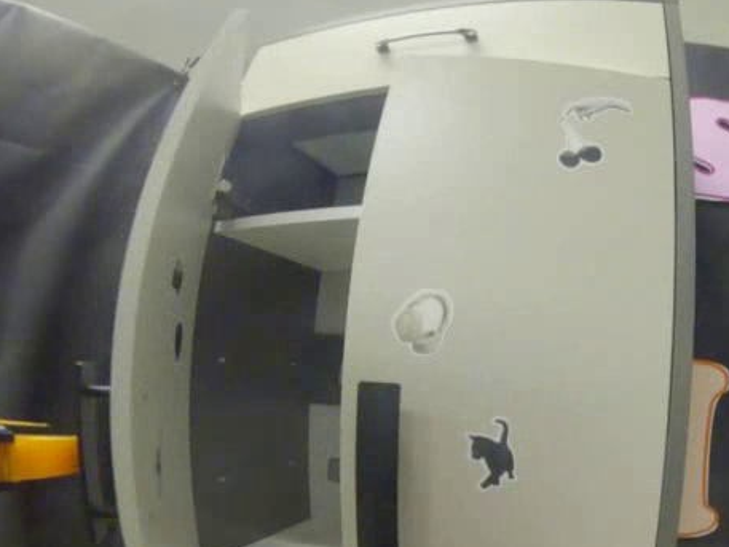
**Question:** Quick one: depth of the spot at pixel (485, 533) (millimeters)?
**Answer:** ~365 mm

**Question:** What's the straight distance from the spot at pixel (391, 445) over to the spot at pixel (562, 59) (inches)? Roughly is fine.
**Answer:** ~18 in

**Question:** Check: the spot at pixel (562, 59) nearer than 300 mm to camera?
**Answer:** no

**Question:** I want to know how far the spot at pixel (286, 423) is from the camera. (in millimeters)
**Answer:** ~731 mm

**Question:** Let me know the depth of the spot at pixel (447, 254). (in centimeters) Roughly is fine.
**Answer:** ~43 cm

